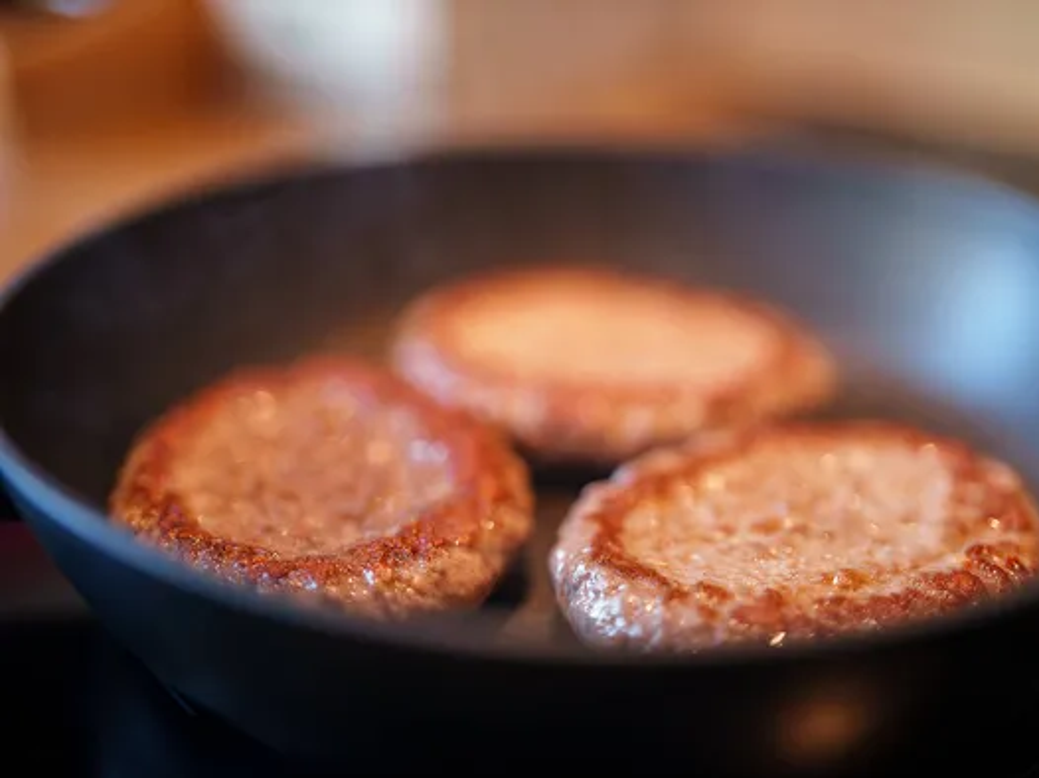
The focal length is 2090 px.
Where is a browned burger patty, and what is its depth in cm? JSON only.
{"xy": [793, 538], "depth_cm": 41.8}
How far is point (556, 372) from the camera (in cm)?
49.4
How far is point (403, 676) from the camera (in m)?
0.324
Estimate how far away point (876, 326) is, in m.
0.527
